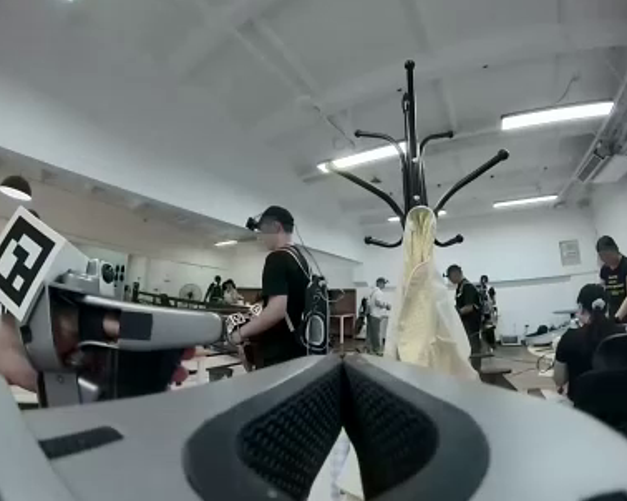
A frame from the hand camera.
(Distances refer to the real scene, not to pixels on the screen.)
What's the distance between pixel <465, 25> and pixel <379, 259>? 511 cm
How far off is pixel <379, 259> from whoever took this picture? 610 cm
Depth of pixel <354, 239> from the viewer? 599 cm
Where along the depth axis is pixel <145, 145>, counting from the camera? 247 cm
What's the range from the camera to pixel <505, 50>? 170 cm
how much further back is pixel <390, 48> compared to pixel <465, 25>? 47 cm
